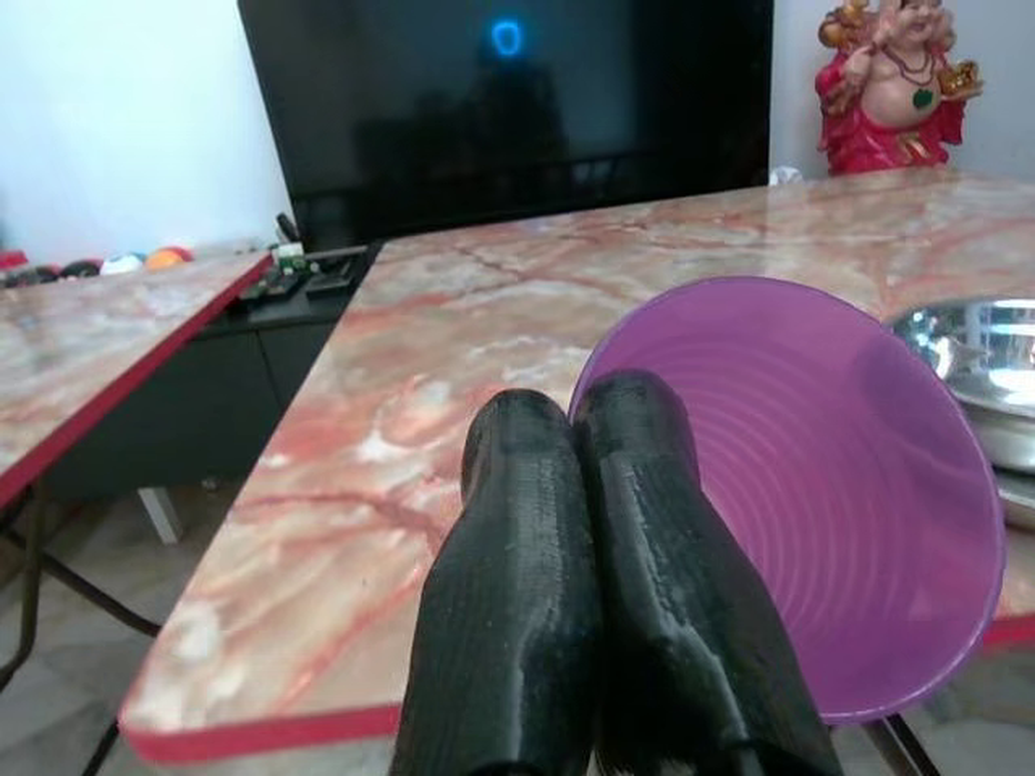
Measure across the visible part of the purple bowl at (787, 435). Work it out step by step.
Real size ~ 7.9 cm
Endpoints: (670, 291), (967, 655)
Size in pixels = sqrt((967 - 670)**2 + (655 - 291)**2) = 470 px
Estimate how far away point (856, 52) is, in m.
1.29
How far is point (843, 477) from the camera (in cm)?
14.1
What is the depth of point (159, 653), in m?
0.29
